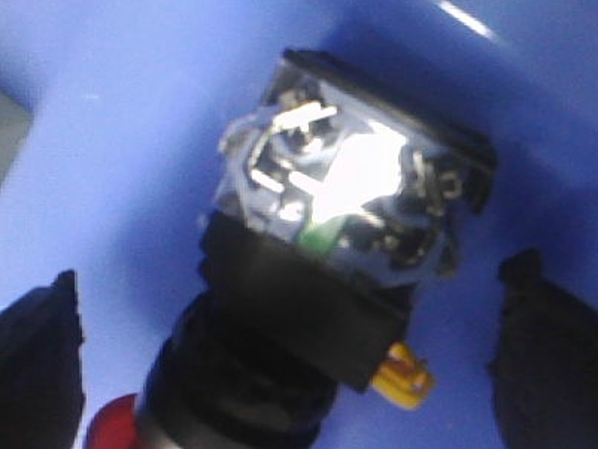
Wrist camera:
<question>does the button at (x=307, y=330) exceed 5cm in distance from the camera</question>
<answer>yes</answer>
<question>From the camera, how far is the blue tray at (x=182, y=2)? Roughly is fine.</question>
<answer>Approximately 13cm.</answer>
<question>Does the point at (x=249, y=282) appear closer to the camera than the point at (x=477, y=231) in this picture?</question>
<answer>yes</answer>
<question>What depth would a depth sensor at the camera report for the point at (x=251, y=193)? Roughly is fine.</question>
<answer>That's 10cm.</answer>
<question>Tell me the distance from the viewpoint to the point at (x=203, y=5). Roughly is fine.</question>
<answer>13cm from the camera.</answer>
